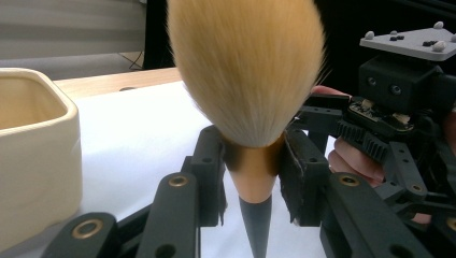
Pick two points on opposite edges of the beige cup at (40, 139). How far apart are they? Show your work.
Actual size ≈ 12.6 cm
Edges: (40, 73), (40, 231)
Size in the image = 231 − 73 = 158 px
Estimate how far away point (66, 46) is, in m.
1.296
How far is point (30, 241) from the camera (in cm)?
18.4
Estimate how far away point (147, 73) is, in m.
0.542
